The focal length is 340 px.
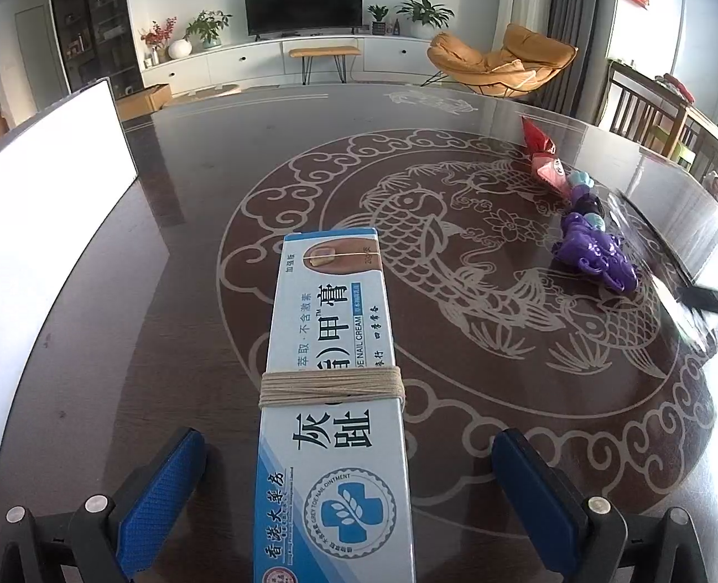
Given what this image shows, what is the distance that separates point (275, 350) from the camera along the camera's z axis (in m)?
0.10

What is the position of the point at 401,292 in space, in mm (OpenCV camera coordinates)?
(20, 0, 158)

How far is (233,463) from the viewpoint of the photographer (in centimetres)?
10.3

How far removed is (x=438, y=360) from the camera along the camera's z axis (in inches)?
5.30

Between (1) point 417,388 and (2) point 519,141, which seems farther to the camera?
(2) point 519,141

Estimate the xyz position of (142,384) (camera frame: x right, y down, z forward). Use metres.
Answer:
(-0.093, 0.037, 0.121)

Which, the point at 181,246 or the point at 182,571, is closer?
the point at 182,571

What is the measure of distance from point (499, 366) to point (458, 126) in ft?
0.90

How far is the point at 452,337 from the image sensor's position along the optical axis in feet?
0.47

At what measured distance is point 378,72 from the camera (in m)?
2.24

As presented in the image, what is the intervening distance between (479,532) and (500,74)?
1951 millimetres

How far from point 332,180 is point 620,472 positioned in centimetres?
23.5

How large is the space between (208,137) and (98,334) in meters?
0.23

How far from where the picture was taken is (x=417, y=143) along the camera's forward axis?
27.2cm

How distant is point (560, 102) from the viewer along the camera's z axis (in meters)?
1.93

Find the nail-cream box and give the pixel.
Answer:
[336, 414]

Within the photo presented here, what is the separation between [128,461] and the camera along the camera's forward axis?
9.8 cm

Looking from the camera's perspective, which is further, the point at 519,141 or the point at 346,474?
the point at 519,141
